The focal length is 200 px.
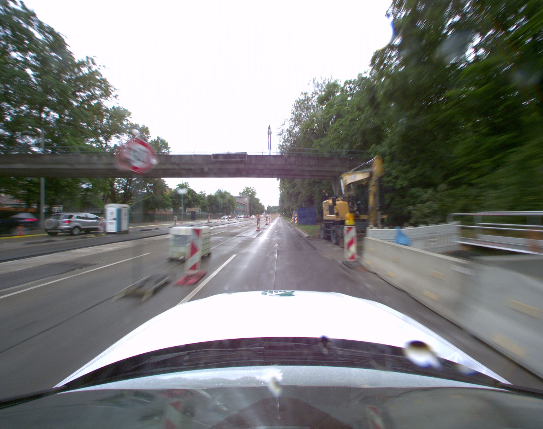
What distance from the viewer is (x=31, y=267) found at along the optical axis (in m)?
6.17

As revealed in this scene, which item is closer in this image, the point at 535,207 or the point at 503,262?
the point at 503,262

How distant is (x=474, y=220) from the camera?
8.43m

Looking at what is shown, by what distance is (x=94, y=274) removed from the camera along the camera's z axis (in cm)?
530

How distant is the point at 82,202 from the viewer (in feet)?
88.3

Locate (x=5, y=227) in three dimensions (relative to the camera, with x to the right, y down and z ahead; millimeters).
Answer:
(-17285, 889, 13018)

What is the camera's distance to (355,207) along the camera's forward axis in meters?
11.2

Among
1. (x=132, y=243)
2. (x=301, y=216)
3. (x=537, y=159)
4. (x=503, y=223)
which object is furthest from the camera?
(x=301, y=216)

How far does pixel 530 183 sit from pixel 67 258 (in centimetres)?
1623

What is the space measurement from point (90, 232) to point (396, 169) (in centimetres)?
2175

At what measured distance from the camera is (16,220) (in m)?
13.6

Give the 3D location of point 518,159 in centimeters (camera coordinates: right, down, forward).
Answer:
(982, -213, 820)

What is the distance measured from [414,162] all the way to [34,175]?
2866 cm

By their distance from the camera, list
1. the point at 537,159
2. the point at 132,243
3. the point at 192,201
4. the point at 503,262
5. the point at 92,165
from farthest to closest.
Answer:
the point at 192,201 → the point at 92,165 → the point at 132,243 → the point at 537,159 → the point at 503,262

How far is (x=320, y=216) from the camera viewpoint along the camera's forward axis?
1228 inches

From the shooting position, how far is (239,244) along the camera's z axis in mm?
10755

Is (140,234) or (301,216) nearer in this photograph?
(140,234)

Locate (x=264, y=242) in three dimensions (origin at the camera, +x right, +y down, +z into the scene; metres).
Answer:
(-0.65, 1.67, 11.94)

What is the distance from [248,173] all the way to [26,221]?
15.8 metres

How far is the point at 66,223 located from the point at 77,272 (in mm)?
12005

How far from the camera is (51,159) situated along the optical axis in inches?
576

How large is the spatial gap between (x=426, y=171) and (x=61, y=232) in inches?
931

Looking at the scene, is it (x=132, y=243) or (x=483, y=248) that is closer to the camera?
(x=483, y=248)
